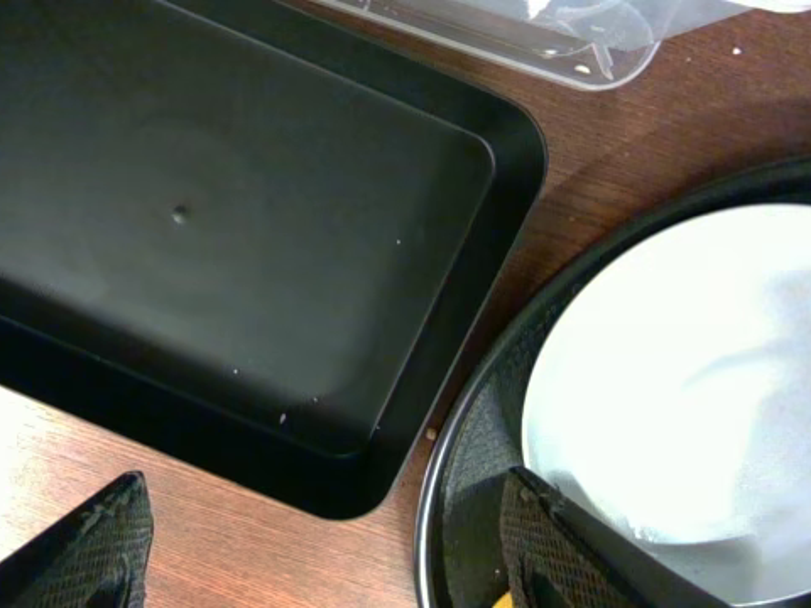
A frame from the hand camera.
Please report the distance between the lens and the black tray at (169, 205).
Close to 10.0 in.
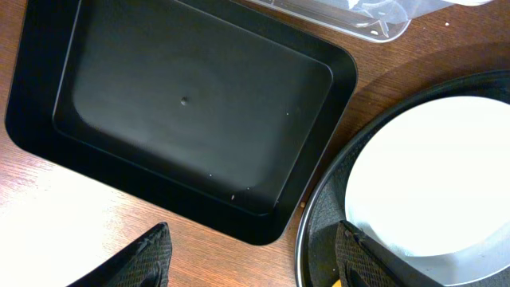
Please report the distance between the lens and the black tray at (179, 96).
Close to 10.0 in.
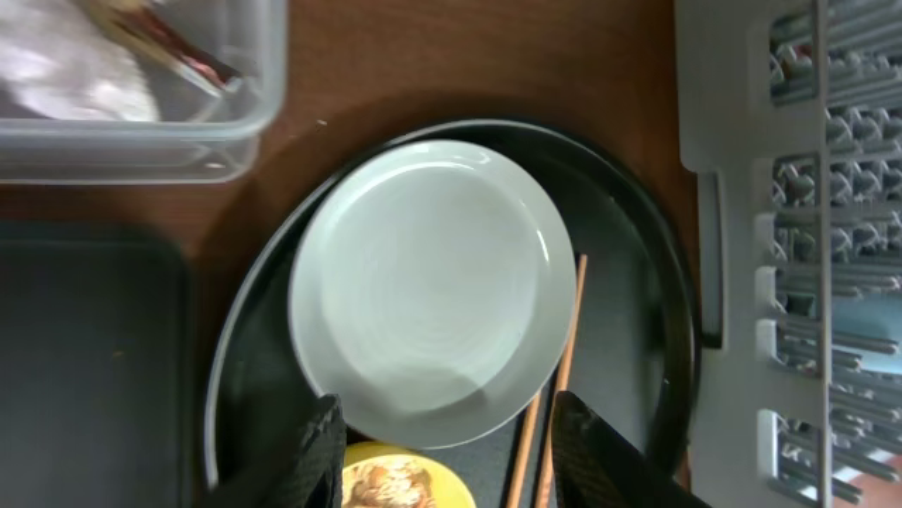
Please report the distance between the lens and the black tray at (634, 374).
Close to 14.7 in.
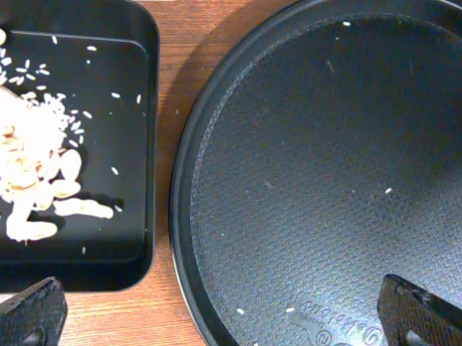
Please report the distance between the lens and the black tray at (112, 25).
Close to 9.0 in.
